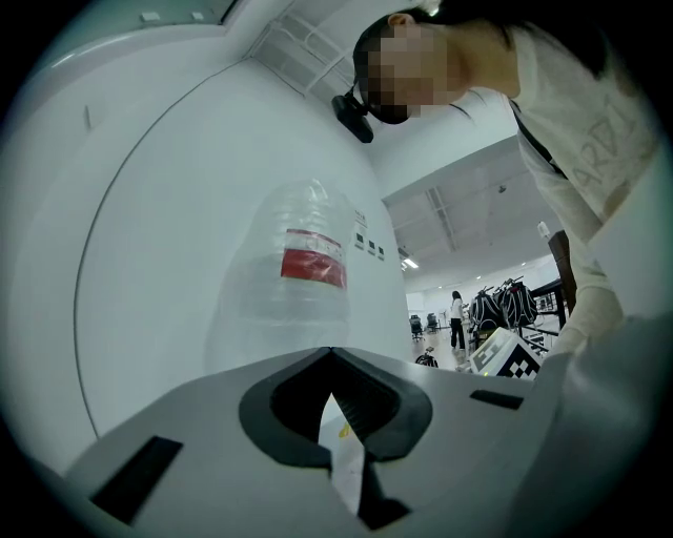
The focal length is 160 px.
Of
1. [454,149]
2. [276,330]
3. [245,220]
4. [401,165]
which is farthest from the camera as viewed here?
[401,165]

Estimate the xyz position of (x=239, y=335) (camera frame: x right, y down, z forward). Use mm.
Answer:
(-187, 131, 269)

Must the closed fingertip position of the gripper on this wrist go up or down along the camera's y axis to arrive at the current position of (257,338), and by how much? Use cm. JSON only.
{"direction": "down", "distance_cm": 7.4}

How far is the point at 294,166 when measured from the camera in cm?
70.3

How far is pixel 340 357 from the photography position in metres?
0.09

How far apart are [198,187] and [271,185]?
0.920 feet

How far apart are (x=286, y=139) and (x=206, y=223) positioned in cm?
67.8

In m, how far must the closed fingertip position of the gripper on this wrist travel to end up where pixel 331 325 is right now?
0.22

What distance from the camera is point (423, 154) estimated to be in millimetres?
1459

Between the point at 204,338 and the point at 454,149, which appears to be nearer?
the point at 204,338

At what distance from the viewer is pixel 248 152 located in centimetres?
51.7

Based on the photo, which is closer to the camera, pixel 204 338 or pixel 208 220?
pixel 204 338

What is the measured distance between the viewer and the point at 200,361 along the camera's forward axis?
275 millimetres

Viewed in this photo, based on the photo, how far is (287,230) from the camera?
29.8 cm

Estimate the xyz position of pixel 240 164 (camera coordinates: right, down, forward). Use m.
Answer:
(-0.357, -0.395, 0.483)

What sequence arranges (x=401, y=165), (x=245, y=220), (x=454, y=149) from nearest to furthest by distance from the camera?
(x=245, y=220) < (x=454, y=149) < (x=401, y=165)

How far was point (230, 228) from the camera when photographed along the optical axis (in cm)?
42.3

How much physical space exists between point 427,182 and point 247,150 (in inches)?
70.29

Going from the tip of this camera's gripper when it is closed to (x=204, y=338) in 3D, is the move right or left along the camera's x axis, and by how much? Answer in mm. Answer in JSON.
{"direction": "left", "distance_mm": 322}

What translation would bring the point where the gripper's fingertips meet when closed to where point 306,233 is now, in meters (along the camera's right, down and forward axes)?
(-0.062, -0.121, 0.187)

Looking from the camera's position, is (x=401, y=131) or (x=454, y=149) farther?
(x=401, y=131)

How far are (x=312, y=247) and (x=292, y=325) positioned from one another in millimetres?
148

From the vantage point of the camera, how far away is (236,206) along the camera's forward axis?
44.9 cm

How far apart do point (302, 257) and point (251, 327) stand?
0.16 metres

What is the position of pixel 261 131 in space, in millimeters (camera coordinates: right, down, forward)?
(-357, -667, 586)

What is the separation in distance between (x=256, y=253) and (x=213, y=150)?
0.49 metres

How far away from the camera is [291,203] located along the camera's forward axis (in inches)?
12.65
